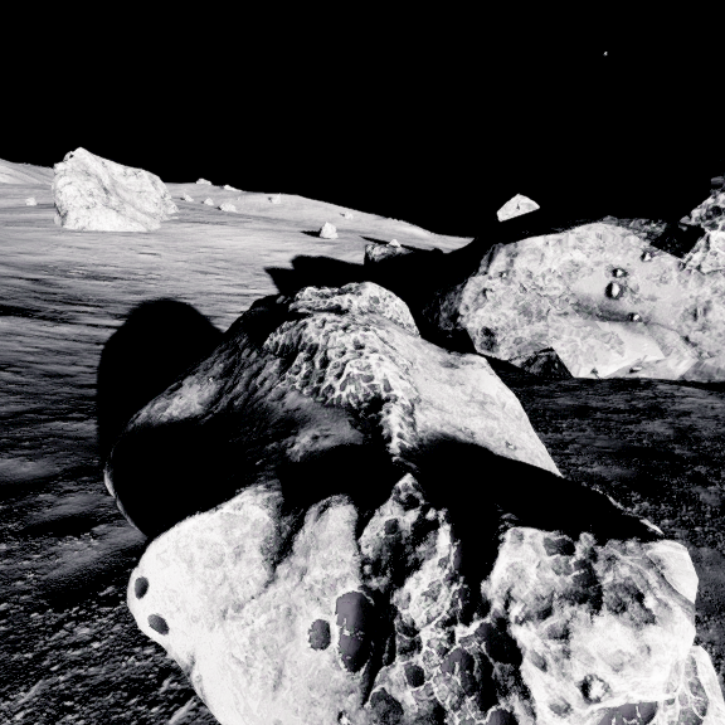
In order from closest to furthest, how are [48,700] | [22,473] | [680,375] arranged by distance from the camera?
[48,700] → [22,473] → [680,375]

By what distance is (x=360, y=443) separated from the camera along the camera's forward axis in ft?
10.1

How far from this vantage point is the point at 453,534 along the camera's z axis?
2.07 m

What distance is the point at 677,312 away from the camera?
1200 centimetres

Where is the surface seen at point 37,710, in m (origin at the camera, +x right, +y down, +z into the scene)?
(-2.00, 2.14, 2.55)

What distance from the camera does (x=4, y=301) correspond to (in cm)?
1636

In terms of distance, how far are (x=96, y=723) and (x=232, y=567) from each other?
1.28 m

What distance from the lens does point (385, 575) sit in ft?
6.88

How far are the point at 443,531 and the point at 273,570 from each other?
3.52ft

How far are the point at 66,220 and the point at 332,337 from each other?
4570 centimetres

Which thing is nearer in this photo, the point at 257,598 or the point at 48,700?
the point at 257,598

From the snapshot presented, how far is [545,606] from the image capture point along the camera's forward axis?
5.73 ft

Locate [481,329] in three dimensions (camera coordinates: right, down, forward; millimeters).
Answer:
(4163, -1185, 14026)

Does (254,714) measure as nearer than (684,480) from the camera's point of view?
Yes

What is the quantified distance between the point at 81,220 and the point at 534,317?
138 feet

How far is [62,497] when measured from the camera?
471 centimetres

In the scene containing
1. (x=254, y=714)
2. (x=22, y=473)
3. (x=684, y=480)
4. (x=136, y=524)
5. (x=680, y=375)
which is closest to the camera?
(x=254, y=714)

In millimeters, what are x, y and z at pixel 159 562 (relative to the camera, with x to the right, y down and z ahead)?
(-1282, 1255, 2579)

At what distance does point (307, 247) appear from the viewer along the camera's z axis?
136ft

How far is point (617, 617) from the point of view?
170cm

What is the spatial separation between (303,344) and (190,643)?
2.58 meters

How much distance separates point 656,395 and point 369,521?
14296 mm

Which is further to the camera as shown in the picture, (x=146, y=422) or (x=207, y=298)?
(x=207, y=298)
